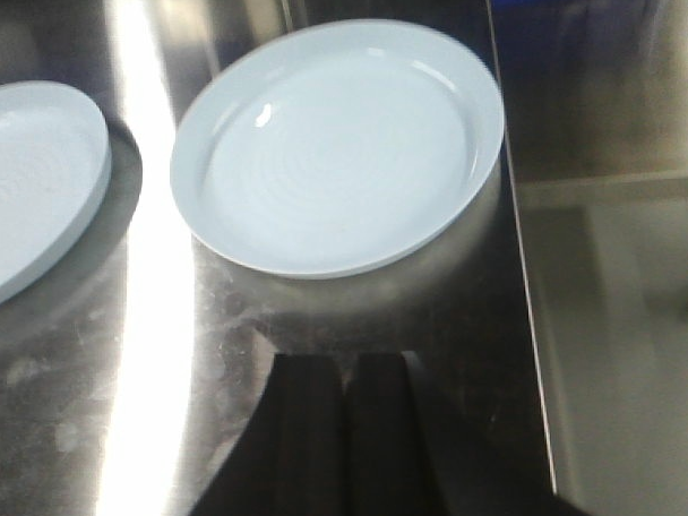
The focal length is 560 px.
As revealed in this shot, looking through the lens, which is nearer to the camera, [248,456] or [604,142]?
[248,456]

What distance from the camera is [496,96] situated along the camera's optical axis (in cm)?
29.3

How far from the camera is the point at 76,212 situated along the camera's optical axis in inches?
12.38

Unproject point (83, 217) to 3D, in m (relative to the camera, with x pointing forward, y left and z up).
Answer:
(0.319, 0.148, 0.023)

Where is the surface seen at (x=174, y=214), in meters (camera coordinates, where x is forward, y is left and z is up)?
(0.318, 0.096, 0.025)

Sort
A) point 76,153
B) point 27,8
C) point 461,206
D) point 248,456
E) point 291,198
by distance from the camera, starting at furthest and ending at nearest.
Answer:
point 27,8
point 76,153
point 291,198
point 461,206
point 248,456

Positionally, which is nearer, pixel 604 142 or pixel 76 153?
pixel 76 153

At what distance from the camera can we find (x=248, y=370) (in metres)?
0.26

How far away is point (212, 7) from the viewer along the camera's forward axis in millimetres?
428

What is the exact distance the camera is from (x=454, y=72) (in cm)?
31.9

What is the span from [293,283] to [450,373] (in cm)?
8.8

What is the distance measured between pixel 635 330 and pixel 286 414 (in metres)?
1.06

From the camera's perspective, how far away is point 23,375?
10.91 inches

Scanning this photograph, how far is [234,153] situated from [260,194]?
0.04 meters

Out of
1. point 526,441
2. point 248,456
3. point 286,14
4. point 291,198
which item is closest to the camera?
point 248,456

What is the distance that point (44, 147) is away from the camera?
37.0 centimetres

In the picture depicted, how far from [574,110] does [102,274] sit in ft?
2.42

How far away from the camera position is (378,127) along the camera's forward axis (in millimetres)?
321

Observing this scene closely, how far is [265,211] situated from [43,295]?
0.417ft

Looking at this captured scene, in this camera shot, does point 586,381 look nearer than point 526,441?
No

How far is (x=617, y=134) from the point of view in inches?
30.89

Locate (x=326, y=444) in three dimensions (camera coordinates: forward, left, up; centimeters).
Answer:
(8.5, 0.3, -2.8)

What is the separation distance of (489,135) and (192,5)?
27.8 centimetres
